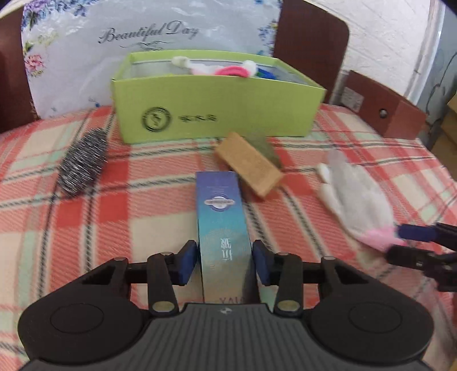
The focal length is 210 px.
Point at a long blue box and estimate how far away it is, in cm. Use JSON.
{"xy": [223, 228], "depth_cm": 14.6}
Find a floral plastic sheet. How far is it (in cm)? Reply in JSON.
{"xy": [143, 43], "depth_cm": 27.4}
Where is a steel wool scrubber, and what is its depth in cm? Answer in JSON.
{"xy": [83, 163], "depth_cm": 17.3}
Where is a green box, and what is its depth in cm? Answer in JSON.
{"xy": [217, 120], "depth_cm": 25.6}
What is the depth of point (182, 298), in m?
0.14
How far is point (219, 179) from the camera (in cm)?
17.7
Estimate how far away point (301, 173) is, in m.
0.26
